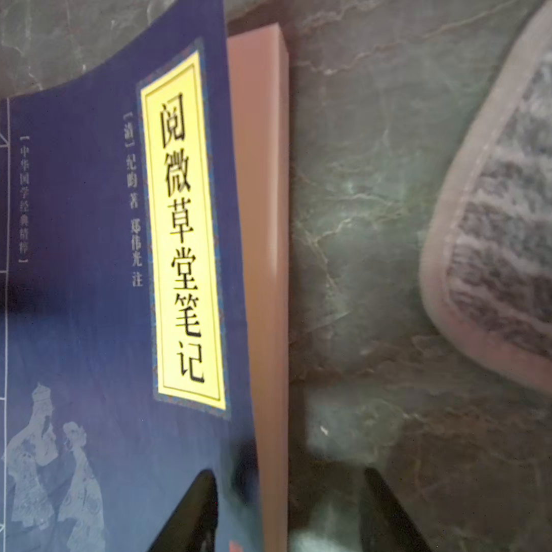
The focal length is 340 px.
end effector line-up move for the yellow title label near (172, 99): 1.4 inches left and 3.6 inches up.
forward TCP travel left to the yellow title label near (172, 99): 2.0 inches.
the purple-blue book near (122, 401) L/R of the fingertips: Left.
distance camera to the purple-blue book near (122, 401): 4.8 inches.
